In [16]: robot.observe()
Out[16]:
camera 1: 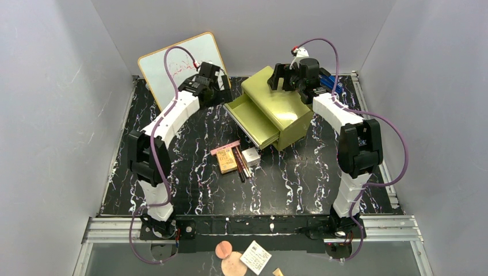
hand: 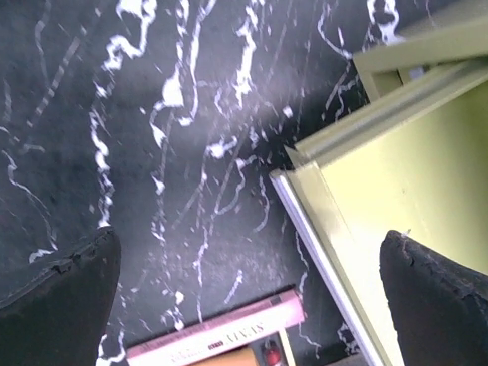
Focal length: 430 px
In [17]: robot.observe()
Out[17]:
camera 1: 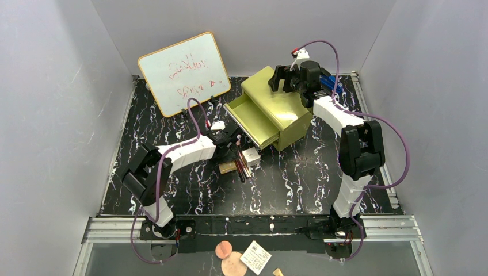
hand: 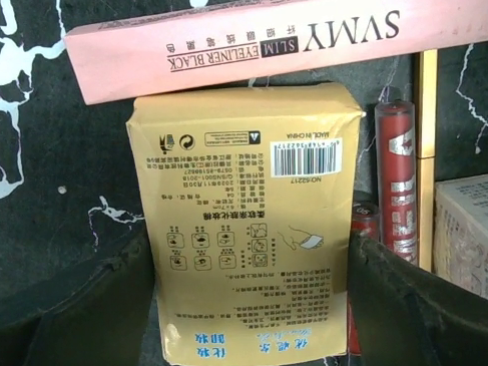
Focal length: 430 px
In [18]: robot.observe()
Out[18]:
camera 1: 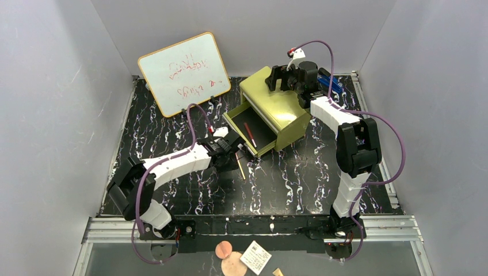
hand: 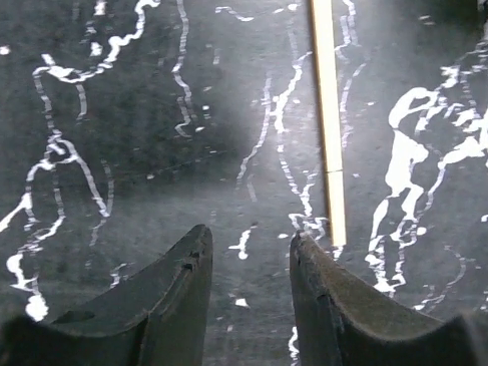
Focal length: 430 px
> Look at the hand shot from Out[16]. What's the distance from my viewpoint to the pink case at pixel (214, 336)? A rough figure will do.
12 inches
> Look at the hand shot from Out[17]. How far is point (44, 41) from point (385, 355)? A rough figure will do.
5 inches
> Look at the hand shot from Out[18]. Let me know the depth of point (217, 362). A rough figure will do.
9 inches
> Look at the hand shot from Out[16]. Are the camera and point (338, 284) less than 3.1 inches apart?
no
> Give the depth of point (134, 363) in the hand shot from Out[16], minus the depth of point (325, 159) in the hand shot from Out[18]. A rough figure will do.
5 inches
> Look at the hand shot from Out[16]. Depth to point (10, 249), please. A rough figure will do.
11 inches
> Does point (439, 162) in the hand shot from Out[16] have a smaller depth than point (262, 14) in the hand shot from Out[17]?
no
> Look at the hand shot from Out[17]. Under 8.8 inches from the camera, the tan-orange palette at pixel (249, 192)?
yes
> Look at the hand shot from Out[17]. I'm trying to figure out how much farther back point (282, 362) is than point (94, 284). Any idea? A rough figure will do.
2 inches
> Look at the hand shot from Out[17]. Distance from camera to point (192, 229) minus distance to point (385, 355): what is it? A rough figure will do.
1 inch
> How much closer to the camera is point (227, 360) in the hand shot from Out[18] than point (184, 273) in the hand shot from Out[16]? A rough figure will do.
3 inches
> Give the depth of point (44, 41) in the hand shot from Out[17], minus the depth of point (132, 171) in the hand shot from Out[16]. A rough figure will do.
-6 inches
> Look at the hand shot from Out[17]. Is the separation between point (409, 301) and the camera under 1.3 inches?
no
